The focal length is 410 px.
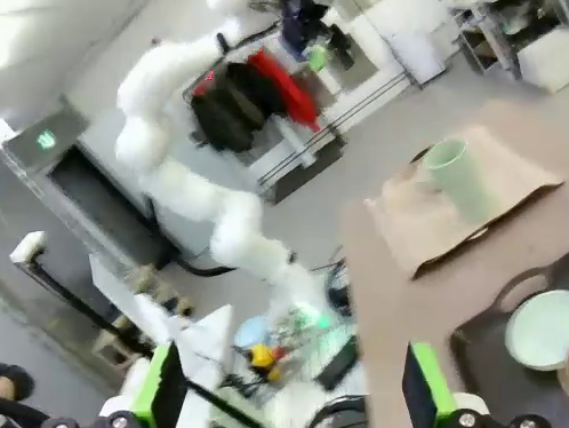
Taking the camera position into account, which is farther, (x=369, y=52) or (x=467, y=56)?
(x=369, y=52)

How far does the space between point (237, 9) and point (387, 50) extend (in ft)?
12.159

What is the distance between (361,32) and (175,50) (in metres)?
3.576

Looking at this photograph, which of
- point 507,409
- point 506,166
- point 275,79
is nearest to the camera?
point 507,409

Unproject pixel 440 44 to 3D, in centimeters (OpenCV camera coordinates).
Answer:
(161.9, -180.3, 390.5)

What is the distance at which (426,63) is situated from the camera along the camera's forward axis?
12.695ft

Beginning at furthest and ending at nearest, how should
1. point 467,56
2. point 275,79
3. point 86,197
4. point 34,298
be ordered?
point 86,197
point 275,79
point 467,56
point 34,298

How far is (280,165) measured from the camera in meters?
4.529

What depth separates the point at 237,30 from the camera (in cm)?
80.9

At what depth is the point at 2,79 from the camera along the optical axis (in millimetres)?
2519

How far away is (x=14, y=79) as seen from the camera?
2706 millimetres

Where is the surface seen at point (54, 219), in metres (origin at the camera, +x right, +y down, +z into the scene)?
(-2.114, 0.016, 3.416)

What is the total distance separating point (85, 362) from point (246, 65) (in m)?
3.055

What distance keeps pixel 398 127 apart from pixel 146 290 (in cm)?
268.6

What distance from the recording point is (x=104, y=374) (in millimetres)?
2980

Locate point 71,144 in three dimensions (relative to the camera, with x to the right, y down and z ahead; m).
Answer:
(-2.422, -0.823, 4.273)

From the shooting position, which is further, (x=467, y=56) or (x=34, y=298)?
(x=467, y=56)

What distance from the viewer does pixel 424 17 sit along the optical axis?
376.5 cm

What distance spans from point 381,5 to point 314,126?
56.99 inches

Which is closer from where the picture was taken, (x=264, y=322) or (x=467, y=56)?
(x=264, y=322)

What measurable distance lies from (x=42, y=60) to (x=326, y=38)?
10.587 feet

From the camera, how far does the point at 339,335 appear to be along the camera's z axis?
40.34 inches

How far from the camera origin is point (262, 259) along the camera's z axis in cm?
103.5
